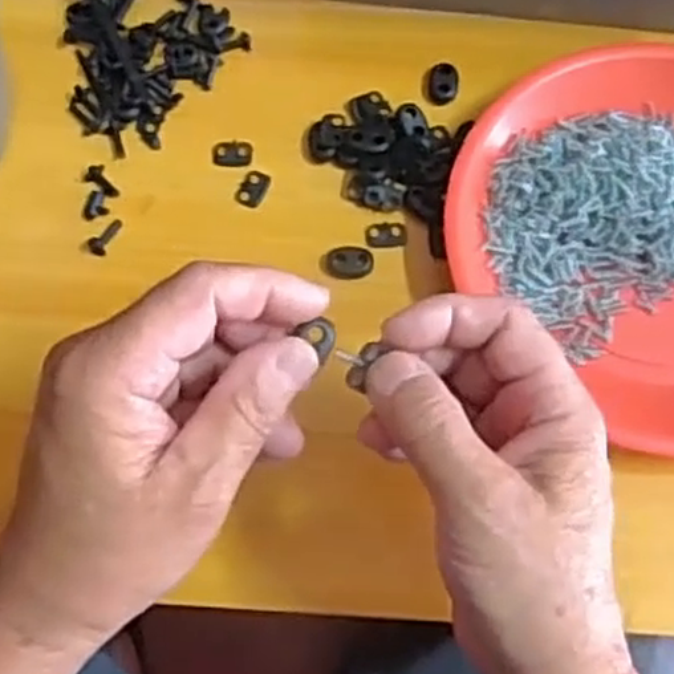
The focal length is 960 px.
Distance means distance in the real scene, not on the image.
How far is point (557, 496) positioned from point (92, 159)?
282 mm

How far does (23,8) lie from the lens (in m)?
0.485

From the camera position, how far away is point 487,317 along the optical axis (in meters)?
0.330

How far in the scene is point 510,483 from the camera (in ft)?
0.995

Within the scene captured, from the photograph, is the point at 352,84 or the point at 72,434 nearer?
the point at 72,434

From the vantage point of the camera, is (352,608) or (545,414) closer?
(545,414)

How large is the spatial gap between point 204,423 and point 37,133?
23.2cm

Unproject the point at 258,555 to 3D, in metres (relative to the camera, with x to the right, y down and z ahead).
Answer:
(-0.033, 0.091, 0.412)

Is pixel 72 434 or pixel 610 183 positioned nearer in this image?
pixel 72 434

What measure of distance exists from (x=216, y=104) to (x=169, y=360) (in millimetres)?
216

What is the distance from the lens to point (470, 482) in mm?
300

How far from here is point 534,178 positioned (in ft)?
1.441

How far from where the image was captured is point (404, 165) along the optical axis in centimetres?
45.5

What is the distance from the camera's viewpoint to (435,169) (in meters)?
0.455

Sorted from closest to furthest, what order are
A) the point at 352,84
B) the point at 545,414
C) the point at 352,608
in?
the point at 545,414 → the point at 352,608 → the point at 352,84

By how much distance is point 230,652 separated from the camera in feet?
3.161

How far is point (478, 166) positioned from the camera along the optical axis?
0.439m

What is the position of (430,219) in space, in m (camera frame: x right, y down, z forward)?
(0.045, -0.056, 0.449)

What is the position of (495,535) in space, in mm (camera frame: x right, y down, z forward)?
(49, 60, 298)

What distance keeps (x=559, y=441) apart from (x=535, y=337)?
0.116 feet

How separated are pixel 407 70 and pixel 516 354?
0.210 metres

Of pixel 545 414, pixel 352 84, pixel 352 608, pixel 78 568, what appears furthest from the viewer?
pixel 352 84
